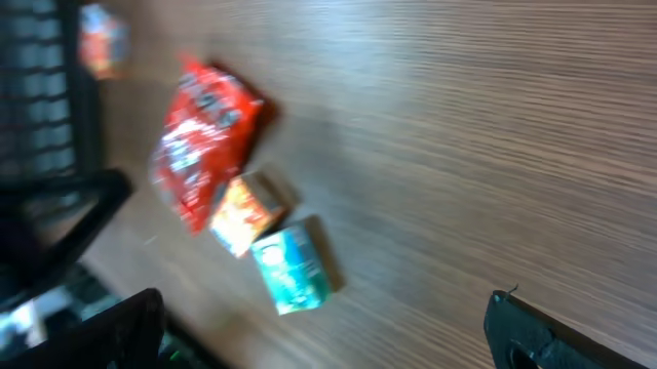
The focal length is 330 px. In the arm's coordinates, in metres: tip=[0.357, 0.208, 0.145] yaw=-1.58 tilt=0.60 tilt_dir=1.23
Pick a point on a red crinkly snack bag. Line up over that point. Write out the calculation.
Red crinkly snack bag: at (201, 152)
Where the gripper would land: (454, 189)
Error right in the image ≈ -0.222 m
Error up in the image ≈ 0.010 m
Image right, in the arm's axes = (cos(yaw), sin(yaw)) = (cos(-1.58), sin(-1.58)) = (-0.009, -1.000)
Image up, in the arm's axes = (-sin(yaw), cos(yaw)) = (1.000, -0.009)
Move = error right × image right + error up × image up = -0.222 × (-0.009, -1.000) + 0.010 × (1.000, -0.009) = (0.012, 0.222) m
Target = tip + move = (0.357, 0.208) + (0.012, 0.222) = (0.369, 0.430) m
Length of the move = √(0.012² + 0.222²) = 0.222 m
Lined up already (within 0.02 m)? 0.222 ≥ 0.02, so no
